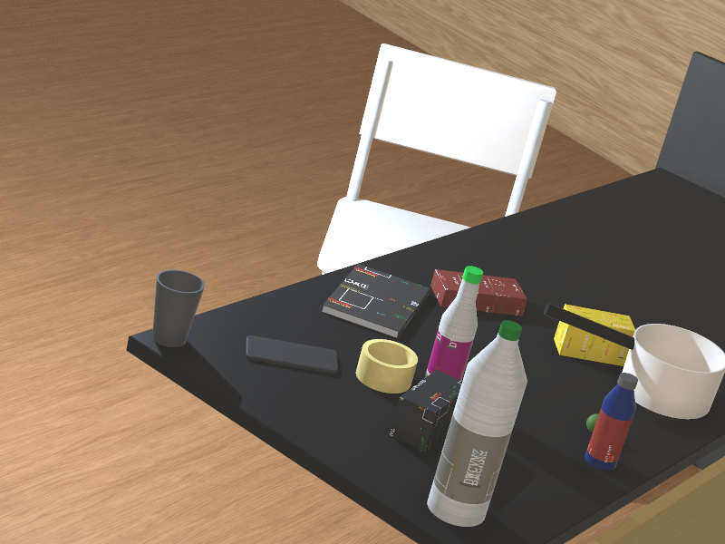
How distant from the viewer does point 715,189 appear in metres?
3.95

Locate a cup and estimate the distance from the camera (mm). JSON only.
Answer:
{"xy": [175, 306], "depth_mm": 2625}

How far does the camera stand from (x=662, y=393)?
283.4cm

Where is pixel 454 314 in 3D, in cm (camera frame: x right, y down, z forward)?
(14.8, 6.8, 265.2)

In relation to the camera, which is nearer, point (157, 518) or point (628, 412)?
point (628, 412)

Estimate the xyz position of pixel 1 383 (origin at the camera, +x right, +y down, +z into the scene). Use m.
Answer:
(-0.820, 0.252, 3.740)

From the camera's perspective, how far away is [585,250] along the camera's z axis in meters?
3.44

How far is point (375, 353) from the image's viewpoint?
2753 mm

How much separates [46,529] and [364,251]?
94.6 cm

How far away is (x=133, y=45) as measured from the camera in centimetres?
601.5

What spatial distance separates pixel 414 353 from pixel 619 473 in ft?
1.28

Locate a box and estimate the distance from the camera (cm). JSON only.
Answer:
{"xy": [488, 296], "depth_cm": 304.3}

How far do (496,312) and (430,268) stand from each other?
0.597ft

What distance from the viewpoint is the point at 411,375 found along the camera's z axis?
106.62 inches

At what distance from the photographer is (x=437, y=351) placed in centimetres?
268.2

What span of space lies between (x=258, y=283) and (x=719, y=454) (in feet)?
4.29

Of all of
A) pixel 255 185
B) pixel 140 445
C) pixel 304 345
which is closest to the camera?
pixel 304 345

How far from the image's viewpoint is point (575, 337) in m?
2.95

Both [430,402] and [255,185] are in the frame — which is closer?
[430,402]
